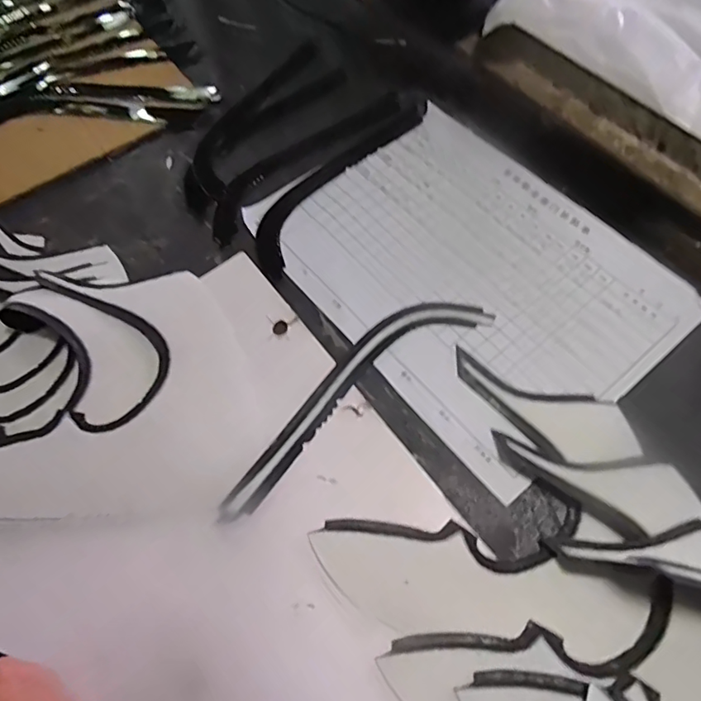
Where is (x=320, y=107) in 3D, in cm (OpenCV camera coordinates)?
(-2.7, -22.1, 47.3)

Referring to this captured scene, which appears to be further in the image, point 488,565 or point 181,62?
point 181,62

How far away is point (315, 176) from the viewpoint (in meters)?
0.430

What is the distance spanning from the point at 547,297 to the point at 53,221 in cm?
39.7

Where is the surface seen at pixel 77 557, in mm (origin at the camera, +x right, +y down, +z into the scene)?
(-158, 120, 302)

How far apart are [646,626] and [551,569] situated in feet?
0.166

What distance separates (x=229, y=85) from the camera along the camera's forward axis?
49.2 centimetres

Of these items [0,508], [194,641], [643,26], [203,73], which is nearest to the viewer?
[194,641]

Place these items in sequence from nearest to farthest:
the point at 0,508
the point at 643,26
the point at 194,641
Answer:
1. the point at 194,641
2. the point at 0,508
3. the point at 643,26

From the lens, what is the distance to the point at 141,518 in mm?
310

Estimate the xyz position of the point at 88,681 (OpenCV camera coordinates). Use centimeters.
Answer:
(-13.9, 17.5, 27.6)

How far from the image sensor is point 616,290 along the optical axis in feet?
1.219

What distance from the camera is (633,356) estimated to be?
1.143 feet

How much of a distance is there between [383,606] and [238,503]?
101 mm

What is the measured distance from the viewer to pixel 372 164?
435mm

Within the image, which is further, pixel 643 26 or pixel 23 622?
pixel 643 26

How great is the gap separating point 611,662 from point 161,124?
515 mm

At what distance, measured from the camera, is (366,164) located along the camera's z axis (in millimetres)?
436

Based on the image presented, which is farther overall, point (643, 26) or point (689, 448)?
point (643, 26)

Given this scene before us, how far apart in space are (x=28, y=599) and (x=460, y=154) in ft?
1.427

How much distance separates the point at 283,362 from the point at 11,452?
177 millimetres

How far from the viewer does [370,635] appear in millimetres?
279

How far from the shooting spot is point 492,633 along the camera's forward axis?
27.2 cm
